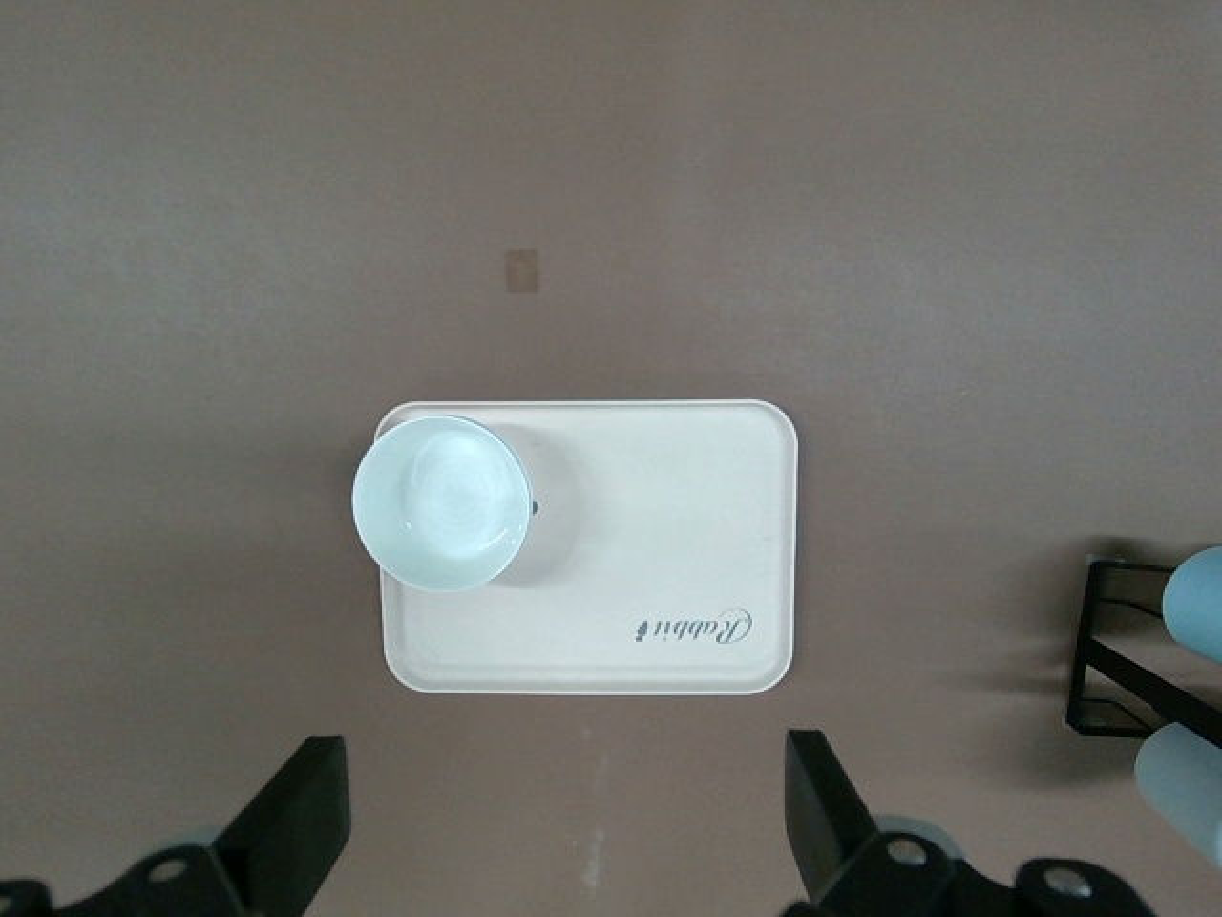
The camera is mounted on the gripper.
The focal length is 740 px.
the light blue cup seen at column 443, row 501 width (real) - 119 millimeters
